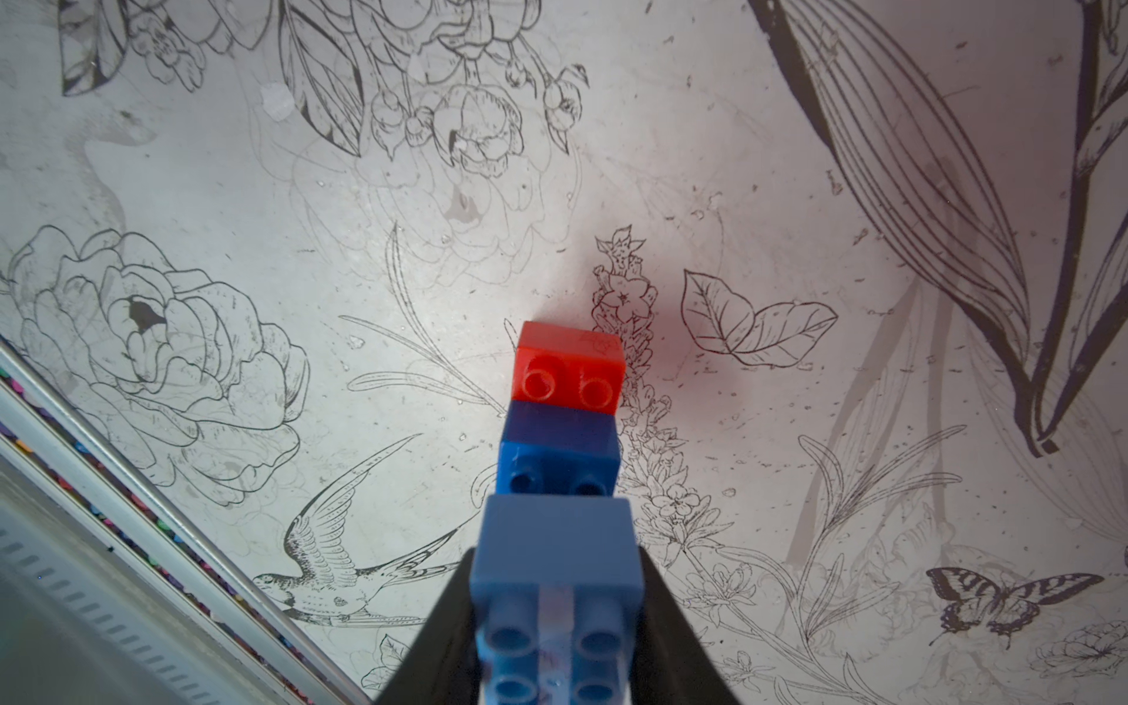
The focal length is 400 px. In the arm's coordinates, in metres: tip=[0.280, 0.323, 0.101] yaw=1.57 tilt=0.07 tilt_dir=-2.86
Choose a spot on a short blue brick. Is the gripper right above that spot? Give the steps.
Short blue brick: pixel (558, 453)
Spot straight below the gripper: (557, 572)
Error right in the picture ≈ 0.000 m
Error up in the picture ≈ 0.021 m
Picture right, in the arm's axes = (cos(yaw), sin(yaw)) = (cos(1.57), sin(1.57)) = (0.001, 1.000)
Picture up, in the arm's axes = (-sin(yaw), cos(yaw)) = (-1.000, 0.001)
Move = error right * picture right + error up * picture up = 0.000 * (0.001, 1.000) + 0.021 * (-1.000, 0.001) = (-0.021, 0.000) m
New position = tip + move = (0.280, 0.323) + (-0.021, 0.000) = (0.259, 0.323) m
Length of the move = sqrt((-0.021)^2 + 0.000^2) = 0.021 m
Lined up (within 0.02 m)? 0.021 >= 0.02, so no
